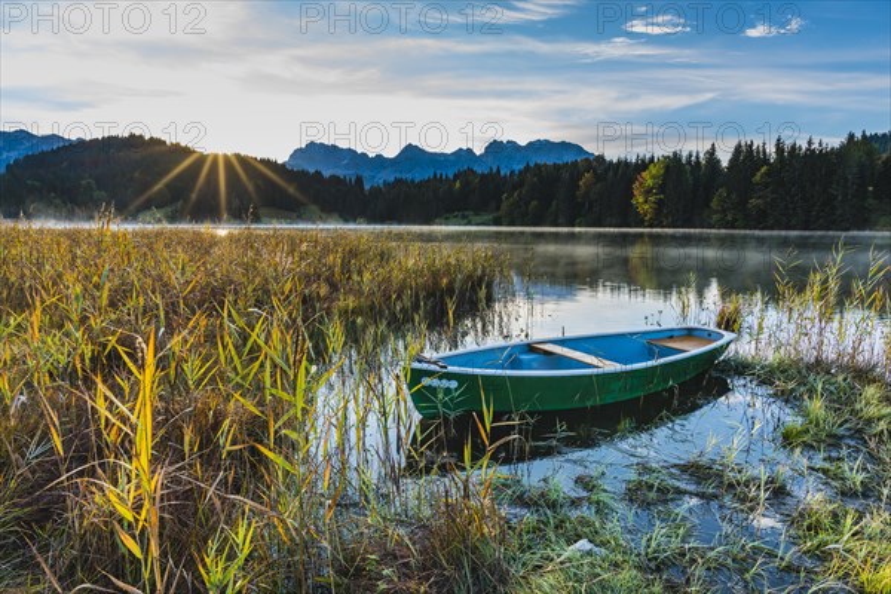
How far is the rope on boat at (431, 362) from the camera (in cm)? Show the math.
Endpoints: (415, 358), (448, 366)
Actual size ≈ 38.9 cm
Size in pixels = sqrt((448 - 415)^2 + (366 - 358)^2) = 34 px
Focal length ≈ 530 px
Distance from the camera = focal length * actual size / size in pixels = 530 * 38.9 / 34 = 606.4 cm
